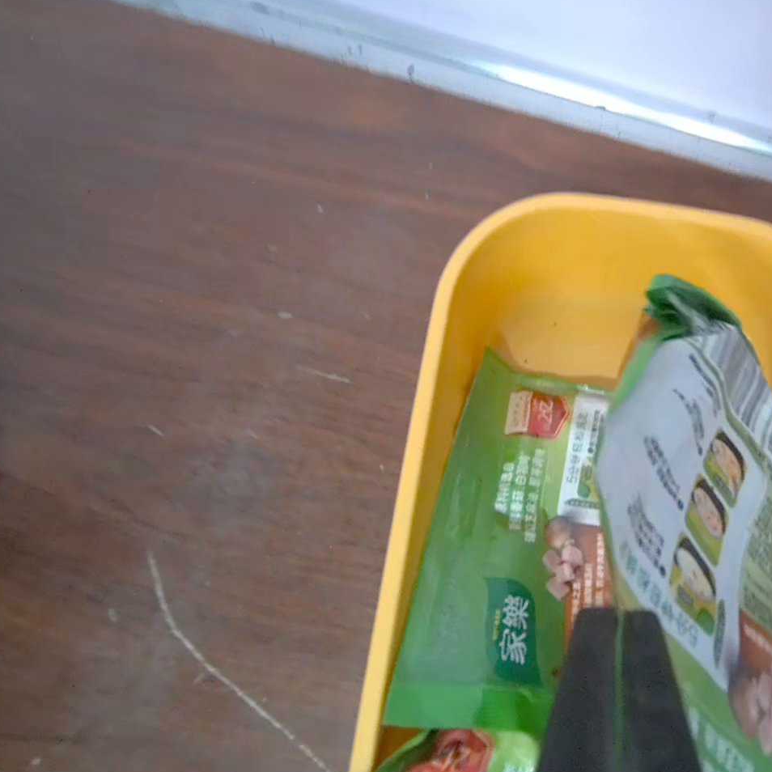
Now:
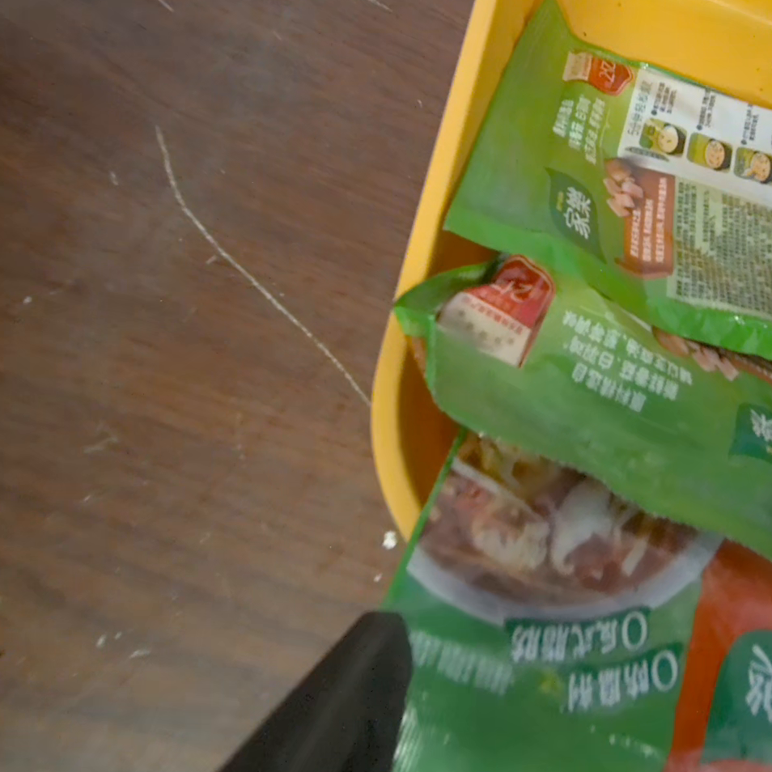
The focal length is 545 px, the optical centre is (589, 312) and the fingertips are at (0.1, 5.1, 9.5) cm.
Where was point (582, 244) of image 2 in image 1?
[518, 676]
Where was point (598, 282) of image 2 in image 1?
[533, 720]
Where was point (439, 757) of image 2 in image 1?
out of view
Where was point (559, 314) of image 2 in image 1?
[499, 770]
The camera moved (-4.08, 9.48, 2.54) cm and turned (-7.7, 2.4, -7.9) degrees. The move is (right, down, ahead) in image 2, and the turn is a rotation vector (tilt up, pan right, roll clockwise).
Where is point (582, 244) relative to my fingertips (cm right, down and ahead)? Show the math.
In image 1: (518, 676)
Lens distortion: small, but non-square pixels can throw off triangulation
Depth ~ 15.5 cm
Right of the camera = (x - centre x) * depth / focal length = (582 - 589) * 15.5 / 545 = -0.2 cm
Down from the camera = (y - centre y) * depth / focal length = (244 - 312) * 15.5 / 545 = -1.9 cm
Offset = (right, down, depth) - fingertips = (-0.2, -1.9, 15.5) - (0.1, 5.1, 9.5) = (-0.3, -7.0, 6.0) cm
Is that point where the fingertips would close? no
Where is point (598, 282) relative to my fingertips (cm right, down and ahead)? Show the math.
In image 1: (533, 720)
Lens distortion: small, but non-square pixels can throw off triangulation
Depth ~ 15.1 cm
Right of the camera = (x - centre x) * depth / focal length = (598 - 589) * 15.1 / 545 = 0.2 cm
Down from the camera = (y - centre y) * depth / focal length = (282 - 312) * 15.1 / 545 = -0.8 cm
Offset = (right, down, depth) - fingertips = (0.2, -0.8, 15.1) - (0.1, 5.1, 9.5) = (0.1, -5.9, 5.6) cm
Is that point where the fingertips would close? no
